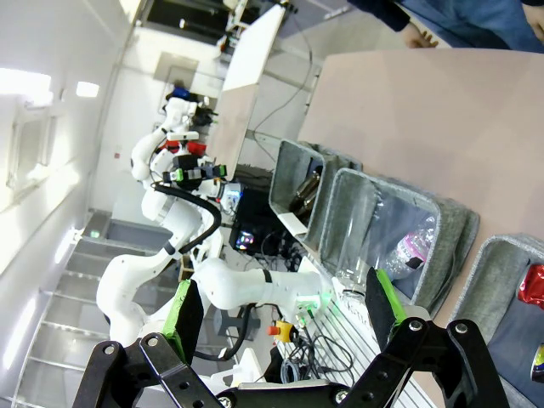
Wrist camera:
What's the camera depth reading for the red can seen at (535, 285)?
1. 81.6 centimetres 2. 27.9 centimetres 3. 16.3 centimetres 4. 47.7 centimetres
2
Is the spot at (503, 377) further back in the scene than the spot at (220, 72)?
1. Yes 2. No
2
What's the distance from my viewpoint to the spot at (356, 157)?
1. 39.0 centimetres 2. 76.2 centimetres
2
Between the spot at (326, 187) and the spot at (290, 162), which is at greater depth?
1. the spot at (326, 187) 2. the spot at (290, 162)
2
